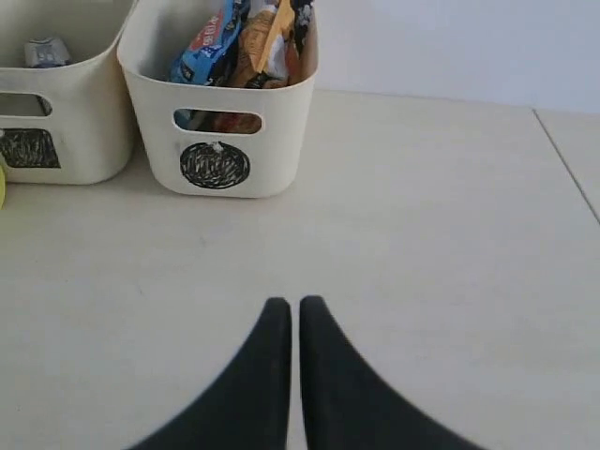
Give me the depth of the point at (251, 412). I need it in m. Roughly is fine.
0.07 metres.
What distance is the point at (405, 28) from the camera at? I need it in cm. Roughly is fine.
58 centimetres.
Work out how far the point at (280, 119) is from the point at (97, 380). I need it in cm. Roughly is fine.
25 centimetres.
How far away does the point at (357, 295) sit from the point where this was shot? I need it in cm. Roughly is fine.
42 centimetres.
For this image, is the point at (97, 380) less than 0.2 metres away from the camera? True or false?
False.
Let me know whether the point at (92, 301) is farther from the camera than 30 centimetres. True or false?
True.
